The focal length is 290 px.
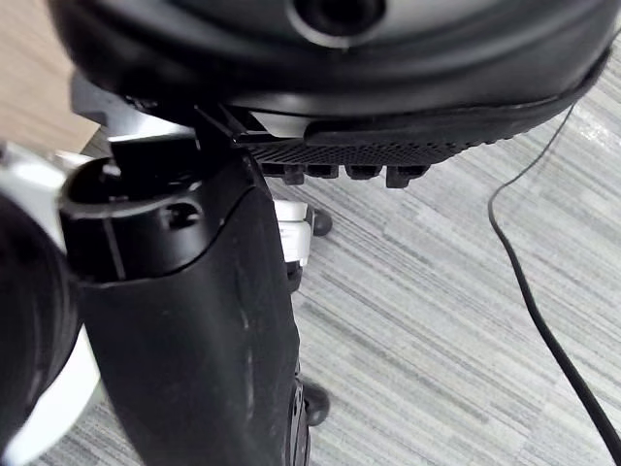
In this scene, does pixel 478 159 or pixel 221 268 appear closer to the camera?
pixel 221 268

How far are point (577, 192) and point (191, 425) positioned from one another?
0.771 metres

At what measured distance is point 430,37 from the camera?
0.042 meters

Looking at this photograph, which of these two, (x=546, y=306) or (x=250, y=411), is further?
(x=546, y=306)

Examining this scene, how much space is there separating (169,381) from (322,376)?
565 millimetres

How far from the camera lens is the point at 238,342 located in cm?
6.7

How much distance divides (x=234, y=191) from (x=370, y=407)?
2.044 ft

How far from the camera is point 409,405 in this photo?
570mm

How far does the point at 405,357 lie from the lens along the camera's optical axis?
57.2 cm

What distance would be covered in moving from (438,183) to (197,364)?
60.3 centimetres

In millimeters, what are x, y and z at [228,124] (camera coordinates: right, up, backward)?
(-17, 22, -57)

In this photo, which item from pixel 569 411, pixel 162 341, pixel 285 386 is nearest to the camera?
pixel 162 341

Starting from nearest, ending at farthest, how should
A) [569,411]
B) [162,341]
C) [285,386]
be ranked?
[162,341], [285,386], [569,411]

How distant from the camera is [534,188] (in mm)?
587

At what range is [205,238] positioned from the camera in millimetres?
55

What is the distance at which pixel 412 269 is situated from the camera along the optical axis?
57.8cm

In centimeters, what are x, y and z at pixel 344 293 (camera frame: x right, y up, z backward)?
(5.5, -10.9, -57.5)

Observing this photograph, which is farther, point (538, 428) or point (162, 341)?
point (538, 428)

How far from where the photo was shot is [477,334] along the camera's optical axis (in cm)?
57.2

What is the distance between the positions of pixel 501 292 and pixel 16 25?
0.845m

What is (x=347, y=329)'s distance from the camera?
0.573m

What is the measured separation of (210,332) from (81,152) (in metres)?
0.694

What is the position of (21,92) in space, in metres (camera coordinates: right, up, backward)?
(-0.406, 0.200, -0.390)
